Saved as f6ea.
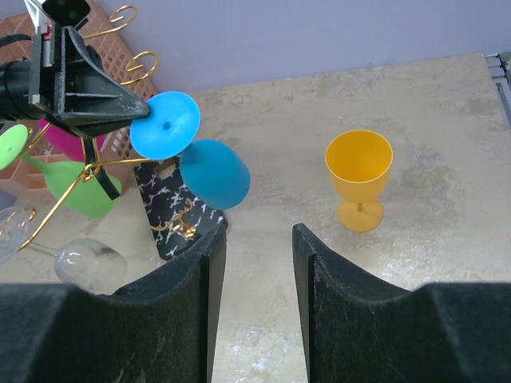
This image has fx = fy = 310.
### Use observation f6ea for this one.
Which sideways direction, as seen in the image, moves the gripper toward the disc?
Left

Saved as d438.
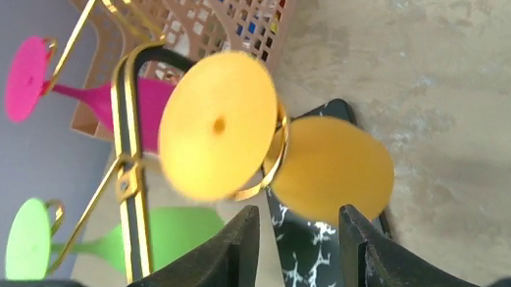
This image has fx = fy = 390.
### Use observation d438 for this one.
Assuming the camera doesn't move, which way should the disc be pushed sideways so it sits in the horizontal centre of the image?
Left

